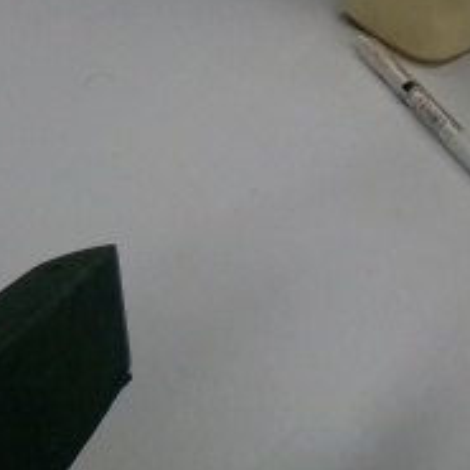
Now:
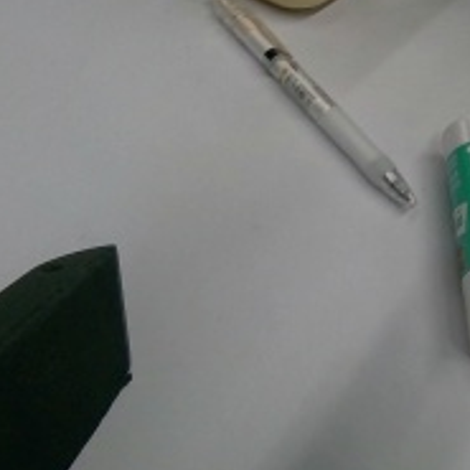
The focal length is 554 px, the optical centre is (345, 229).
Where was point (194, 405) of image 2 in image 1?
[346, 337]
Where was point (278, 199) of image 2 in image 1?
[413, 195]
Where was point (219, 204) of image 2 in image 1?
[365, 191]
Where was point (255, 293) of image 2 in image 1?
[396, 262]
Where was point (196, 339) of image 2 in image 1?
[348, 287]
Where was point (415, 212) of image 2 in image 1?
out of view
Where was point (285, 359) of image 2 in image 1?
[423, 317]
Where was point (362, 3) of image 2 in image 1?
out of view
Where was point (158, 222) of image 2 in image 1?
[315, 195]
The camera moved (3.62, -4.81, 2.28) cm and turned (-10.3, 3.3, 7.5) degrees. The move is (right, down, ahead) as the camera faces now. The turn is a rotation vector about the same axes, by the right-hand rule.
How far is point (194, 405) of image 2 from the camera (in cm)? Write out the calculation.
Same point in image 1: (346, 337)
Lens distortion: small
Corrected for the turn = (346, 337) rotated by (10.3, -3.3, -7.5) degrees = (322, 237)
Shift in y = 237 - 405 = -168 px
Pixels from centre = 237 - 229 = 8 px
Depth = (focal length * move down - pixels from centre * move ahead) / shift = (554 * (-4.81) - 8 * 2.28) / (-168) = (-2664.74 - 18.24) / (-168) = -2682.98 / (-168) = 16.0 cm
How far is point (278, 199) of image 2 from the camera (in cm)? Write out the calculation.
Same point in image 1: (413, 195)
Lens distortion: small
Corrected for the turn = (413, 195) rotated by (10.3, -3.3, -7.5) degrees = (371, 87)
Shift in y = 87 - 199 = -112 px
Pixels from centre = 87 - 229 = -142 px
Depth = (focal length * move down - pixels from centre * move ahead) / shift = (554 * (-4.81) - (-142) * 2.28) / (-112) = (-2664.74 - (-323.76)) / (-112) = -2340.98 / (-112) = 20.9 cm
